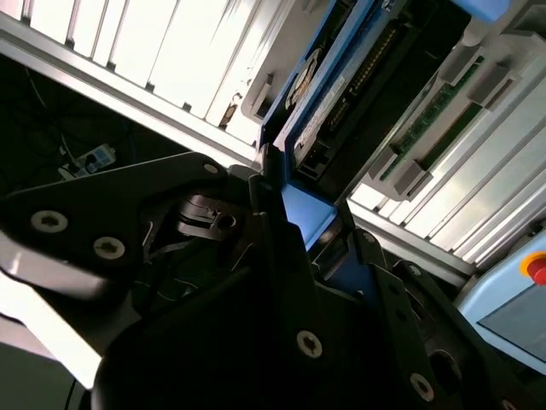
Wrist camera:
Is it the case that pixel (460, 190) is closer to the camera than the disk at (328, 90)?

Nope

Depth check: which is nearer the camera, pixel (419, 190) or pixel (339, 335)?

Pixel (339, 335)

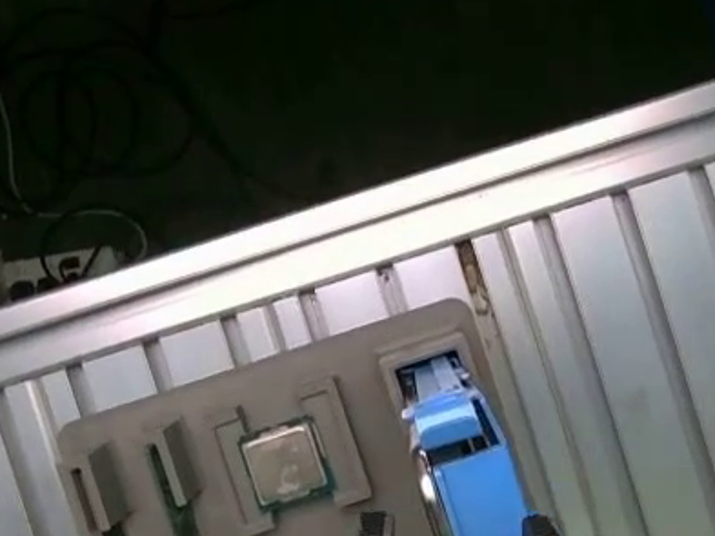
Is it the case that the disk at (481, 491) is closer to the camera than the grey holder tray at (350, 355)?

Yep

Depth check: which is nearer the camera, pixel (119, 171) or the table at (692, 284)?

The table at (692, 284)

